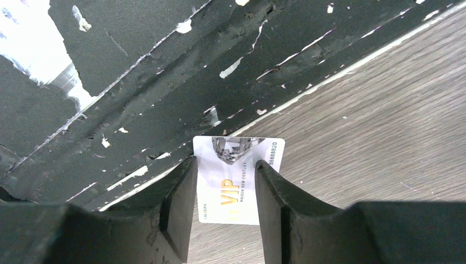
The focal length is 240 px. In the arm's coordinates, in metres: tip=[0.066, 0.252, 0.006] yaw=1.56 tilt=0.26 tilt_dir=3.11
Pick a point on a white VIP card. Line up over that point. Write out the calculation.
White VIP card: pixel (228, 155)
Where the gripper would land: (225, 163)
Offset right in the image ≈ 0.002 m
Offset up in the image ≈ 0.007 m
Image right, in the arm's axes = (cos(yaw), sin(yaw)) = (cos(1.56), sin(1.56)) = (0.011, 1.000)
Image up, in the arm's axes = (-sin(yaw), cos(yaw)) = (-1.000, 0.011)
Move = offset right × image right + offset up × image up = 0.002 × (0.011, 1.000) + 0.007 × (-1.000, 0.011) = (-0.007, 0.002) m
Target = tip + move = (0.066, 0.252) + (-0.007, 0.002) = (0.059, 0.254) m
Distance to move = √((-0.007)² + 0.002²) = 0.007 m
Already lined up (within 0.02 m)? 0.007 < 0.02, so yes
